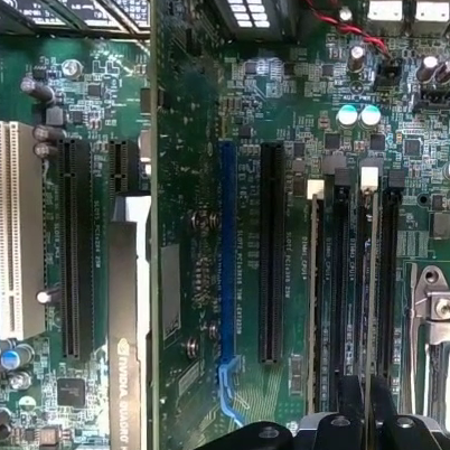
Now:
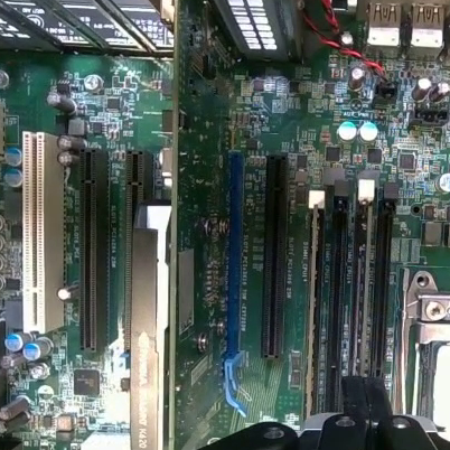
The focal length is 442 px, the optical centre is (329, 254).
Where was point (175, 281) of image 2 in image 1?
[157, 280]
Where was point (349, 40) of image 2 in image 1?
[348, 16]
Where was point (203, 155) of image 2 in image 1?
[188, 140]
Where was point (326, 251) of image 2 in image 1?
[326, 246]
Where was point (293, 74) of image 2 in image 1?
[288, 55]
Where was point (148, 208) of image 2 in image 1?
[126, 200]
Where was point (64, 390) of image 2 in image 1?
[47, 400]
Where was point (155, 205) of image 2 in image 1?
[133, 196]
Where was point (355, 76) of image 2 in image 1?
[355, 55]
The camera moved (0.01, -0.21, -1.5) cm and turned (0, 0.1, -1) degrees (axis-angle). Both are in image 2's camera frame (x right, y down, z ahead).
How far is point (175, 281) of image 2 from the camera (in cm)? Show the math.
In image 1: (157, 280)
Lens distortion: small
Without the rotation = (157, 280) rotated by (0, -0.1, 1) degrees = (156, 277)
Disparity in x = 156 - 175 = -19 px
Pixels from centre = 156 - 329 = -173 px
Depth = (focal length * move right - pixels from centre * move ahead) / disparity = (442 * 0.01 - (-173) * (-1.5)) / (-19) = (4.42 - 259.5) / (-19) = -255.08 / (-19) = 13.4 cm
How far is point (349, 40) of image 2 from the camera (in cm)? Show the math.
In image 1: (348, 16)
Lens distortion: small
Without the rotation = (348, 16) rotated by (0, -0.1, 1) degrees = (351, 16)
Disparity in y = 16 - 40 = -24 px
Pixels from centre = 16 - 254 = -238 px
Depth = (focal length * move down - pixels from centre * move ahead) / disparity = (442 * (-0.21) - (-238) * (-1.5)) / (-24) = (-92.82 - 357) / (-24) = -449.82 / (-24) = 18.7 cm
